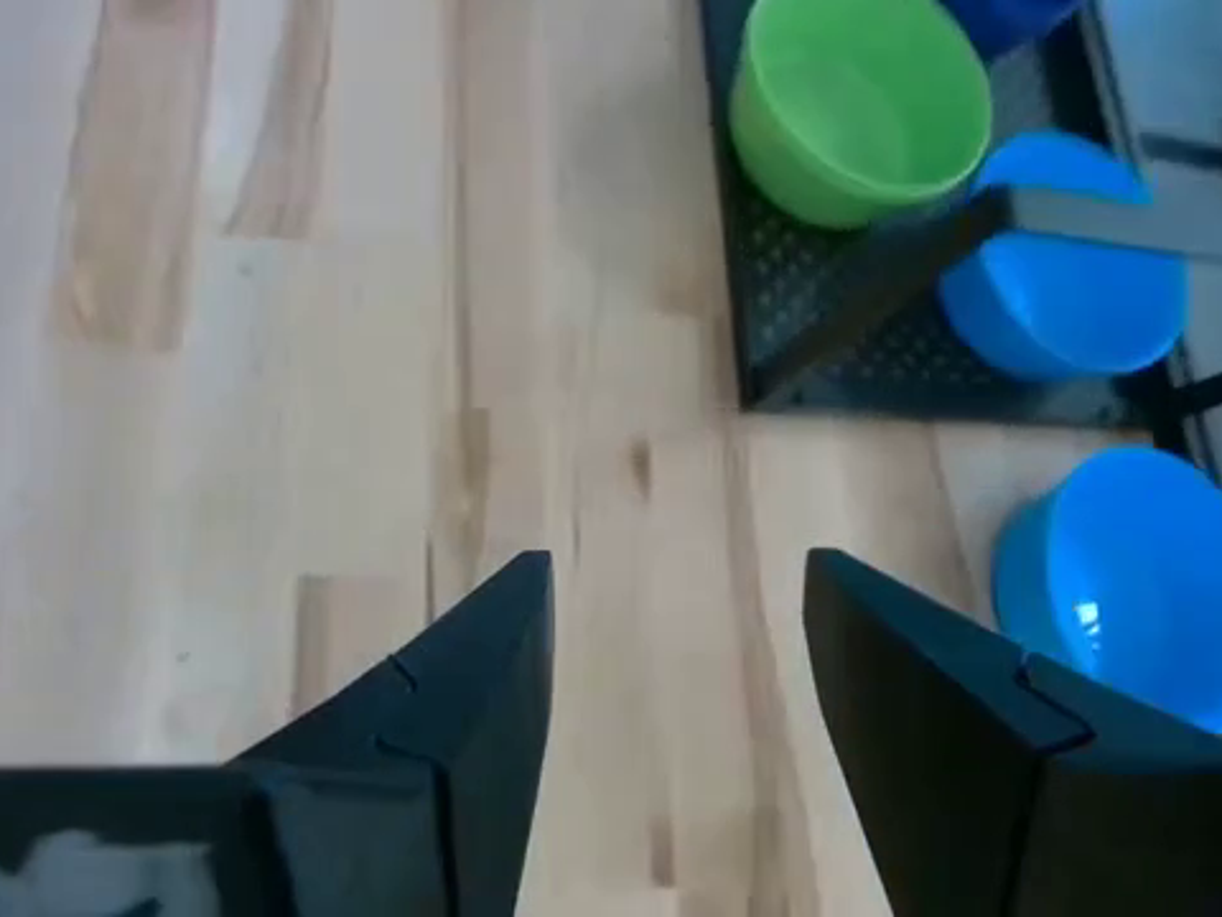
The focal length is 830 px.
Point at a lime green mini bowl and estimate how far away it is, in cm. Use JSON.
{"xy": [864, 90], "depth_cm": 40.7}
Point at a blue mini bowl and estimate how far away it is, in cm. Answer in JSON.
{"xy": [1062, 306], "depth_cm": 41.2}
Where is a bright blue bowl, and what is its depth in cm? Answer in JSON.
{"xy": [1136, 597], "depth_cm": 38.2}
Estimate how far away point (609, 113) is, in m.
0.379
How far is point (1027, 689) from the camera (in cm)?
6.9
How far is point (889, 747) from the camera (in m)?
0.083
